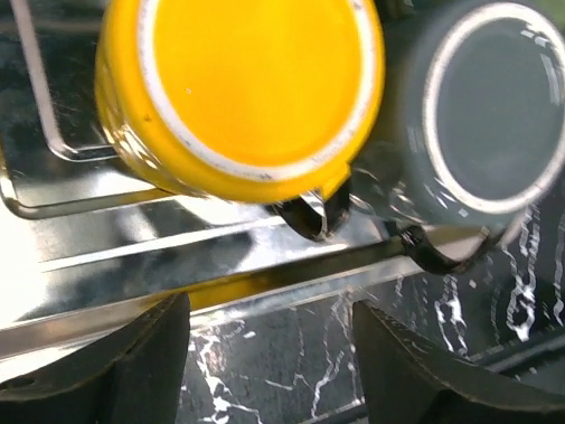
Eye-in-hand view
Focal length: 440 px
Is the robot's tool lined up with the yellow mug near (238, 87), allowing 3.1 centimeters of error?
no
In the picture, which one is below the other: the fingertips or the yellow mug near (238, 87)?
The fingertips.
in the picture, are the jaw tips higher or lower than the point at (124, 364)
Higher.
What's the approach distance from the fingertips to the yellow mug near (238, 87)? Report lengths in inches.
1.2 inches forward.
